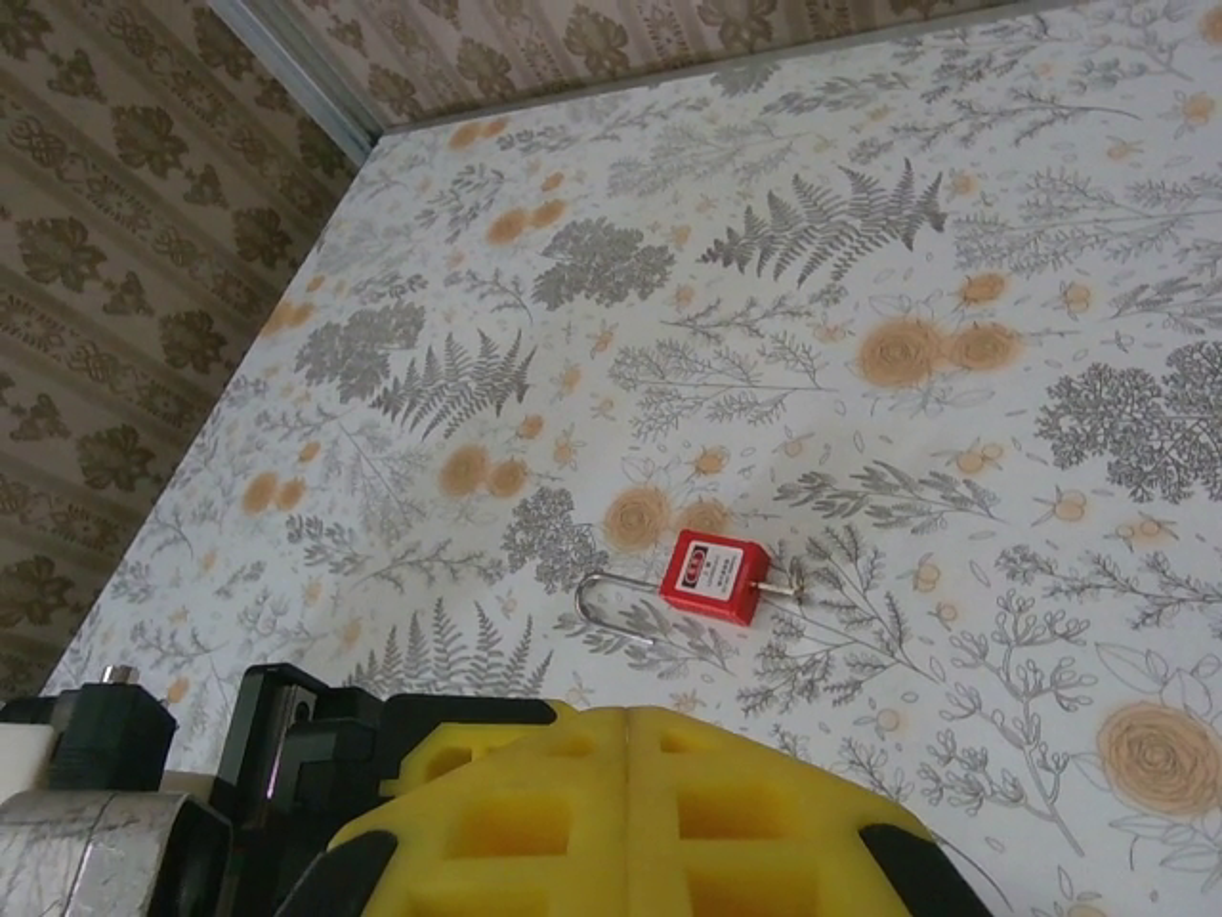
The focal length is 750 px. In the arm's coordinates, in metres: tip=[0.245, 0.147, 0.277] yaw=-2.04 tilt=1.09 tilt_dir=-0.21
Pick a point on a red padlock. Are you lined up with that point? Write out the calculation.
Red padlock: pixel (716, 574)
Spot straight below the gripper: (924, 880)
Gap right in the image ~ -0.065 m
Gap up in the image ~ 0.136 m
Image right, in the arm's axes = (cos(yaw), sin(yaw)) = (cos(-2.04), sin(-2.04)) = (-0.452, -0.892)
Image up, in the arm's axes = (-sin(yaw), cos(yaw)) = (0.892, -0.452)
Move = gap right * image right + gap up * image up = -0.065 * (-0.452, -0.892) + 0.136 * (0.892, -0.452) = (0.151, -0.003) m
Target = tip + move = (0.245, 0.147) + (0.151, -0.003) = (0.396, 0.144) m
Distance to move = sqrt(0.151**2 + (-0.003)**2) = 0.151 m
Lined up (within 0.02 m)? 0.151 >= 0.02, so no
